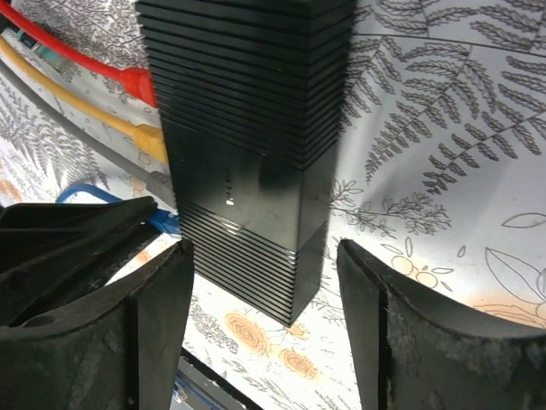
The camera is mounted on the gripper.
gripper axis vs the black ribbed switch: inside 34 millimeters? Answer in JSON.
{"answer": false}

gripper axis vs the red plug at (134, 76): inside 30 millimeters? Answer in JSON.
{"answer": false}

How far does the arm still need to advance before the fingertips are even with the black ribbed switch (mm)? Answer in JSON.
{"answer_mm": 22}

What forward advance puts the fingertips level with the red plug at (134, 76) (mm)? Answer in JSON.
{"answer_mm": 69}

